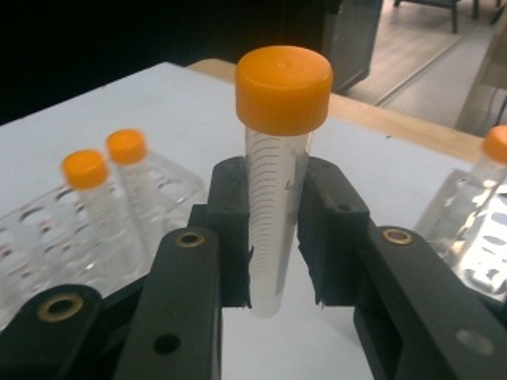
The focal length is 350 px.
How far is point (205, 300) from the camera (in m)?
0.055
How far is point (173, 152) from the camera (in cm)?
38.9
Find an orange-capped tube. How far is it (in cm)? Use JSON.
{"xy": [284, 73], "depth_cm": 6.3}
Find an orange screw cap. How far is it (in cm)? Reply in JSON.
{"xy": [84, 167], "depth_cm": 16.8}
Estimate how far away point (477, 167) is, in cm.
18.7
